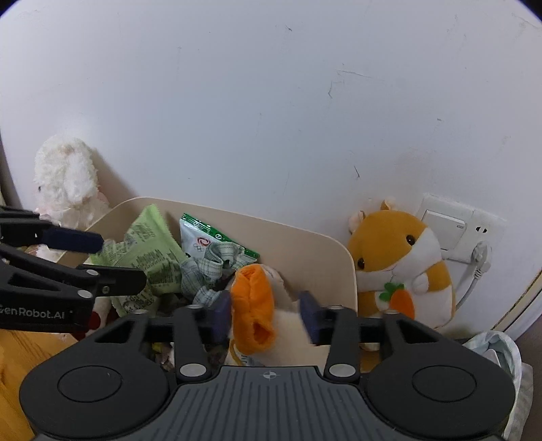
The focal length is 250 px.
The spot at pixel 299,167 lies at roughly 271 mm from the camera.
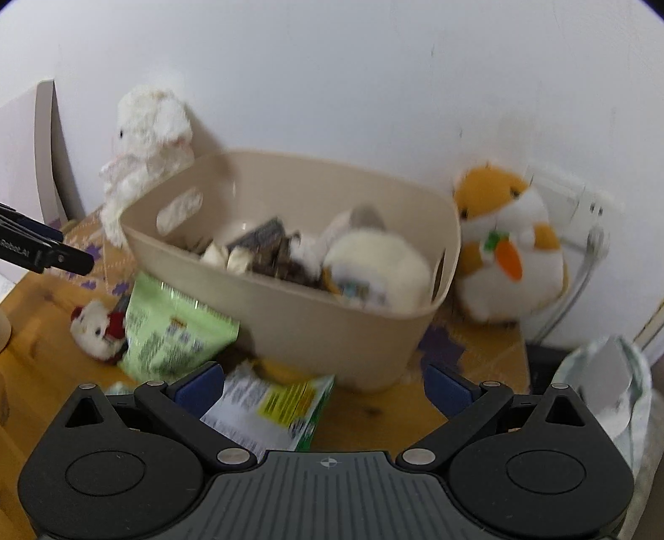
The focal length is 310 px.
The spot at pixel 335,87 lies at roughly 317 mm from the camera.
